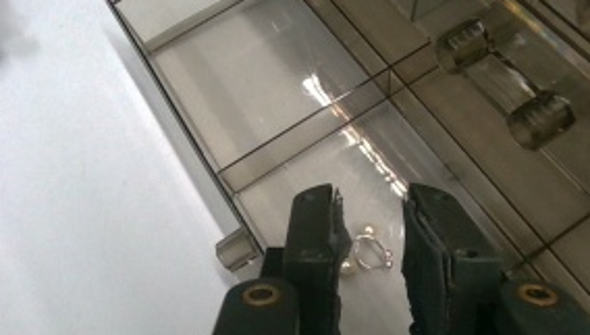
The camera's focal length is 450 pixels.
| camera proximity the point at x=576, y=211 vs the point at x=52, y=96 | The point at x=576, y=211. |
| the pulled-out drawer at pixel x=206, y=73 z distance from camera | 0.179 metres. |
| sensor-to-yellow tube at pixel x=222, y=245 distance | Not in view. |
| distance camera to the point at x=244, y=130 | 0.166 metres. |
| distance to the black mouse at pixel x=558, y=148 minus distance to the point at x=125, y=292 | Black mouse not found. |
